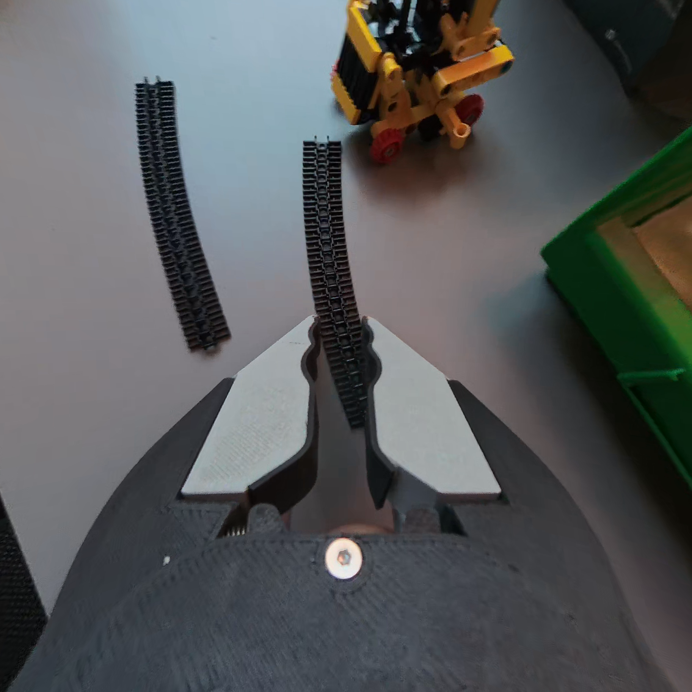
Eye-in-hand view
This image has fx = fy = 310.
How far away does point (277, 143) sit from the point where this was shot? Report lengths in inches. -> About 6.7 in.
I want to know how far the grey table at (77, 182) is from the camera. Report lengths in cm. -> About 16.3 cm.
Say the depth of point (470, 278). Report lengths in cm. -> About 16.2 cm.
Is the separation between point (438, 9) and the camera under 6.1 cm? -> Nope.
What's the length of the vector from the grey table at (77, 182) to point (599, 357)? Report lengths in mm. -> About 289 mm.
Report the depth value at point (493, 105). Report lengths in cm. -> About 17.9 cm.
